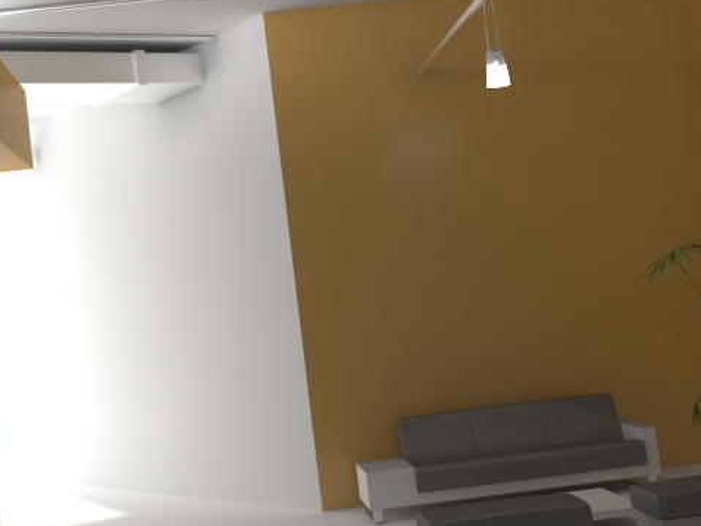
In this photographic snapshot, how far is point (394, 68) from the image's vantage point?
11.8 meters

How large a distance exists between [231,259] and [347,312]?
1462 mm

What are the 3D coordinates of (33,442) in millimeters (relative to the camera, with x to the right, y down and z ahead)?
(-4158, 2358, 16915)

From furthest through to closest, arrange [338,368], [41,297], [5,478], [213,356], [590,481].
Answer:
[5,478], [41,297], [213,356], [338,368], [590,481]

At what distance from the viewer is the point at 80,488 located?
1540 centimetres

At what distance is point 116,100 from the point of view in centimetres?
1301

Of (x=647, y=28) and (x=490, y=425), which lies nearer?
(x=490, y=425)

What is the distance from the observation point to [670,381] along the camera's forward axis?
11967mm

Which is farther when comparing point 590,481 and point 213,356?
point 213,356

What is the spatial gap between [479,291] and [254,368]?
2245 mm

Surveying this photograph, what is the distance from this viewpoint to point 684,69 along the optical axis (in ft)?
39.7

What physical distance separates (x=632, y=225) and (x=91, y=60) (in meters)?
5.19

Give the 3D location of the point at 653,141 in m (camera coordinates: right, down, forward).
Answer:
(2.75, -1.11, 12.05)

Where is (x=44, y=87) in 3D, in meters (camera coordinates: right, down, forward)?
(-2.82, -1.62, 11.85)

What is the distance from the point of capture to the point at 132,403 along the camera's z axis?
1446 centimetres

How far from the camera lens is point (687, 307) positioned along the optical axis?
39.4 ft

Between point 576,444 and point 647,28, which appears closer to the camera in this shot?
point 576,444

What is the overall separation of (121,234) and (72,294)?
1580 millimetres

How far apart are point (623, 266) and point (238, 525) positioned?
13.6 ft

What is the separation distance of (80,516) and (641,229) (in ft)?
20.1

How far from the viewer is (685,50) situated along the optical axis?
477 inches

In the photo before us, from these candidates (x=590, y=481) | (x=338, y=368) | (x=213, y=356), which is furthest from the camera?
(x=213, y=356)

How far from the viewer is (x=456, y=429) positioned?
11.3 meters
